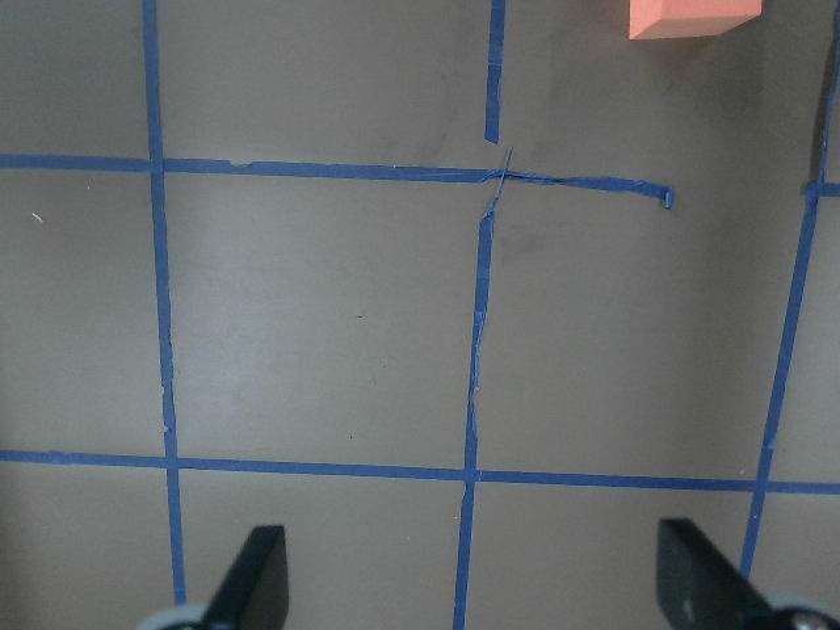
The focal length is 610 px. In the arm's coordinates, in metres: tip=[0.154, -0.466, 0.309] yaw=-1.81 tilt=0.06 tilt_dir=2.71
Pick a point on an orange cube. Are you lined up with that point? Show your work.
Orange cube: at (654, 25)
Where the gripper would land: (445, 326)
Error right in the image ≈ 0.136 m
Error up in the image ≈ 0.200 m
Image right, in the arm's axes = (cos(yaw), sin(yaw)) = (cos(-1.81), sin(-1.81)) = (-0.237, -0.972)
Image up, in the arm's axes = (-sin(yaw), cos(yaw)) = (0.972, -0.237)
Move = error right · image right + error up · image up = 0.136 · (-0.237, -0.972) + 0.200 · (0.972, -0.237) = (0.162, -0.180) m
Goal = tip + move = (0.154, -0.466) + (0.162, -0.180) = (0.316, -0.646) m
Length of the move = √(0.162² + (-0.180)²) = 0.242 m
Lined up (within 0.02 m)? 0.242 ≥ 0.02, so no
